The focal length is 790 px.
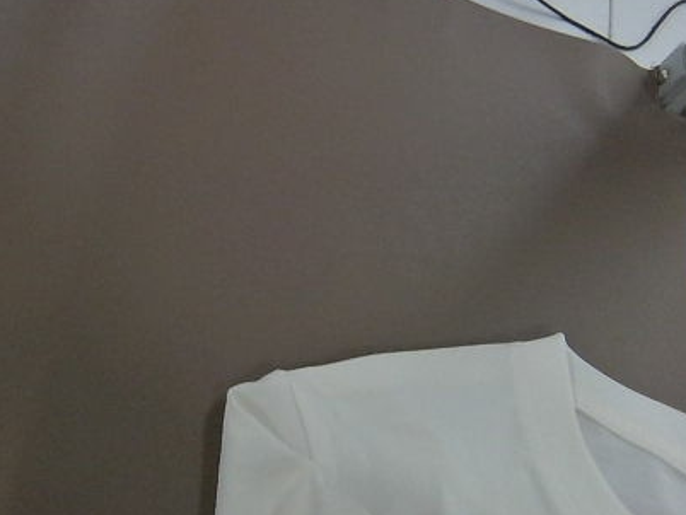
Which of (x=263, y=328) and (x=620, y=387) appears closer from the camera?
(x=263, y=328)

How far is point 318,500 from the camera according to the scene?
29.1 centimetres

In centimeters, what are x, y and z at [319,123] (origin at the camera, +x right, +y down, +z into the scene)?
(-1.1, -6.6, 38.9)

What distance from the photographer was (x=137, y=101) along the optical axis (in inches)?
14.15

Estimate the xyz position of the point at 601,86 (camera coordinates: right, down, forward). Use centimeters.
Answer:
(14.8, -9.9, 46.8)

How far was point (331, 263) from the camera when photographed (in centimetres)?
35.3

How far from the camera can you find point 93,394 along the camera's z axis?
0.947ft

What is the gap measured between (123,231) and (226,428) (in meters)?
0.094

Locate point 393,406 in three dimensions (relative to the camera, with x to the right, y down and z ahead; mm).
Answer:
(20, 61, 329)

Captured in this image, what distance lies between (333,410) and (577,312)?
0.137 metres

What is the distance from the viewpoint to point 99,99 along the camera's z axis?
1.159 feet

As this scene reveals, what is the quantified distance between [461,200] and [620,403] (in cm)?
11.6

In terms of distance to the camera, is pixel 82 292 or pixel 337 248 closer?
pixel 82 292

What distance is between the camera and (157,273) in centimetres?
32.1

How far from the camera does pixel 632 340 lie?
0.389 metres

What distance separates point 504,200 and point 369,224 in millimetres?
77

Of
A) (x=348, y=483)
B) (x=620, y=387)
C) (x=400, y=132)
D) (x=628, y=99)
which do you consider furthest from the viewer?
(x=628, y=99)

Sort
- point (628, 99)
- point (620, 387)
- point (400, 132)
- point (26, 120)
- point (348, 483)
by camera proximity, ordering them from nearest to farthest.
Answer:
point (348, 483)
point (26, 120)
point (620, 387)
point (400, 132)
point (628, 99)

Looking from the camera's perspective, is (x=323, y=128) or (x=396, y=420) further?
(x=323, y=128)

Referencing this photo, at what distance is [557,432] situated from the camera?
35.0cm

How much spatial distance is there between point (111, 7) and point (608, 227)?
27.4 cm

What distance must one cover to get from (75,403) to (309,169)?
15.3 cm

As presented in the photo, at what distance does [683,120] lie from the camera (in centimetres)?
46.3
